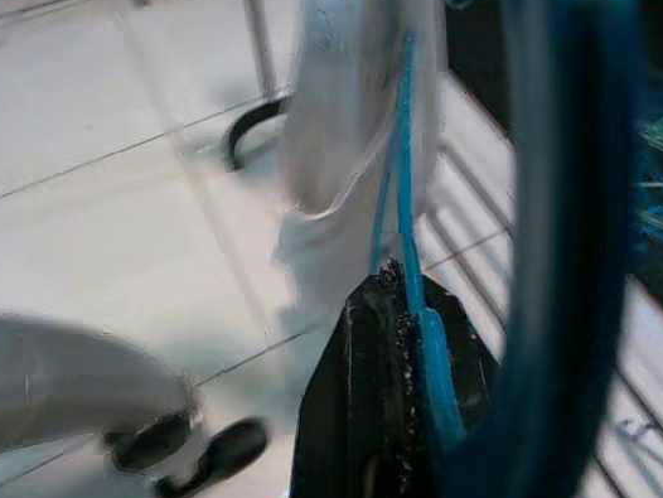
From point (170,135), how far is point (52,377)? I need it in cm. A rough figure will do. Estimated: 76 cm.
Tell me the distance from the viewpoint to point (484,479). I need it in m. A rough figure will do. The depth is 0.07 m.
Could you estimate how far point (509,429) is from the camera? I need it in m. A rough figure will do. Roughly 0.06 m.
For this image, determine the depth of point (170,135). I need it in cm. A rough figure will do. Roughly 106 cm from the viewpoint.
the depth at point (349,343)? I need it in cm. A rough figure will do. About 8 cm.
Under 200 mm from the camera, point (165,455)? no
